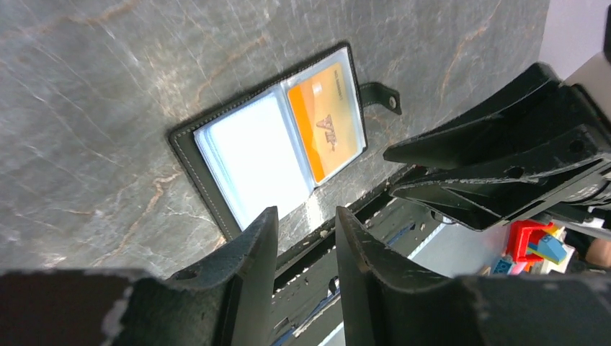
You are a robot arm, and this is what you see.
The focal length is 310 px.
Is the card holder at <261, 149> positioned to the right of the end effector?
no

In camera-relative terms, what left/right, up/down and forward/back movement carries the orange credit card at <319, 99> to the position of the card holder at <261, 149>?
41 millimeters left, 40 millimeters down, 20 millimeters back

